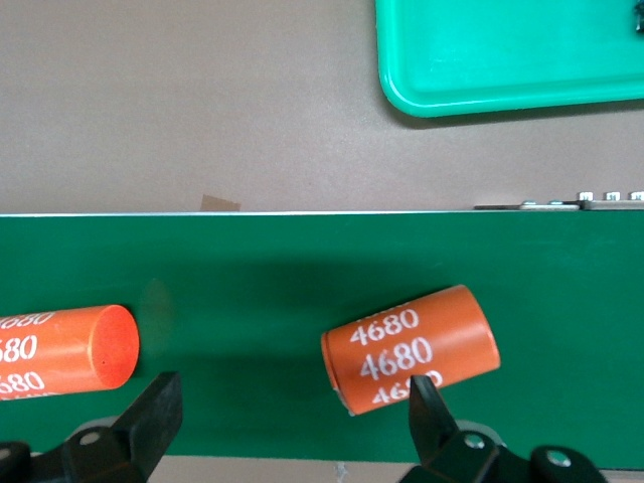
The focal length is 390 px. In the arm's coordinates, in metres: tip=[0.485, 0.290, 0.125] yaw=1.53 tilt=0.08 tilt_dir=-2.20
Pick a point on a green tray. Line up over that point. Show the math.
Green tray: pixel (233, 296)
Where the gripper would land: (312, 338)
Gap right in the image: about -0.045 m
Gap up in the image: about 0.025 m
Image right, in the arm's axes = (cos(yaw), sin(yaw)) = (cos(1.53), sin(1.53)) = (0.041, 0.999)
Image up, in the arm's axes = (-sin(yaw), cos(yaw)) = (-0.999, 0.041)
Move = gap right * image right + gap up * image up = -0.045 * (0.041, 0.999) + 0.025 * (-0.999, 0.041) = (-0.027, -0.044) m
New position = tip + move = (0.485, 0.290) + (-0.027, -0.044) = (0.458, 0.246) m
Distance to move = sqrt((-0.027)^2 + (-0.044)^2) = 0.052 m
Lined up before moving (within 0.02 m)? 0.052 >= 0.02, so no
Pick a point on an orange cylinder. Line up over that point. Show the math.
Orange cylinder: pixel (437, 336)
Where the gripper would land: (312, 338)
Gap right in the image: about 0.065 m
Gap up in the image: about 0.011 m
Image right, in the arm's axes = (cos(yaw), sin(yaw)) = (cos(1.53), sin(1.53)) = (0.041, 0.999)
Image up, in the arm's axes = (-sin(yaw), cos(yaw)) = (-0.999, 0.041)
Move = gap right * image right + gap up * image up = 0.065 * (0.041, 0.999) + 0.011 * (-0.999, 0.041) = (-0.008, 0.065) m
New position = tip + move = (0.485, 0.290) + (-0.008, 0.065) = (0.477, 0.355) m
Distance to move = sqrt((-0.008)^2 + 0.065^2) = 0.065 m
Lined up before moving (within 0.02 m)? 0.065 >= 0.02, so no
